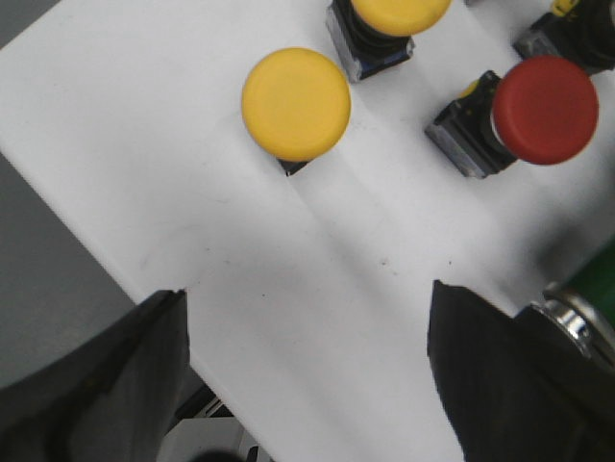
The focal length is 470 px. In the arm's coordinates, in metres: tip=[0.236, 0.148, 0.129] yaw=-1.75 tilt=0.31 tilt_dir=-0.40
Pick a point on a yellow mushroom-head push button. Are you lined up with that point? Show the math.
Yellow mushroom-head push button: at (368, 43)
Where the gripper would land: (284, 261)
Gap right in the picture ≈ 0.031 m
Gap up in the picture ≈ 0.100 m
Picture right, in the arm's axes = (cos(yaw), sin(yaw)) = (cos(-1.75), sin(-1.75)) = (-0.178, -0.984)
Picture up, in the arm's axes = (-sin(yaw), cos(yaw)) = (0.984, -0.178)
Move = gap right × picture right + gap up × picture up = 0.031 × (-0.178, -0.984) + 0.100 × (0.984, -0.178) = (0.093, -0.048) m
Goal = tip + move = (0.236, 0.148) + (0.093, -0.048) = (0.329, 0.100) m
Length of the move = √(0.093² + (-0.048)²) = 0.105 m
Lined up (within 0.02 m)? 0.105 ≥ 0.02, so no
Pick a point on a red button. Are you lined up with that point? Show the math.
Red button: at (545, 101)
Where the gripper would land: (284, 261)
Gap right in the picture ≈ 0.088 m
Gap up in the picture ≈ 0.072 m
Picture right, in the arm's axes = (cos(yaw), sin(yaw)) = (cos(-1.75), sin(-1.75)) = (-0.178, -0.984)
Picture up, in the arm's axes = (-sin(yaw), cos(yaw)) = (0.984, -0.178)
Move = gap right × picture right + gap up × picture up = 0.088 × (-0.178, -0.984) + 0.072 × (0.984, -0.178) = (0.055, -0.099) m
Goal = tip + move = (0.236, 0.148) + (0.055, -0.099) = (0.291, 0.049) m
Length of the move = √(0.055² + (-0.099)²) = 0.113 m
Lined up (within 0.02 m)? 0.113 ≥ 0.02, so no
